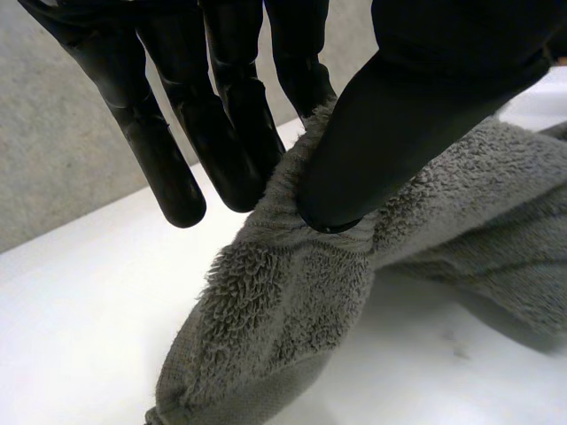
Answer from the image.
> dist the counter at [72, 302] to pixel [129, 388], in mm?
About 189 mm.
> quick q: the counter at [72, 302] under 300 mm from the cam? Answer yes or no.
No
> Which one is more distant from the lens: pixel [37, 274] or pixel [431, 328]?
Probably pixel [37, 274].
> hey which is further back, pixel [152, 215] or pixel [521, 366]
The more distant is pixel [152, 215].
> Depth to pixel [129, 388], please. Use mm.
I'd estimate 360 mm.
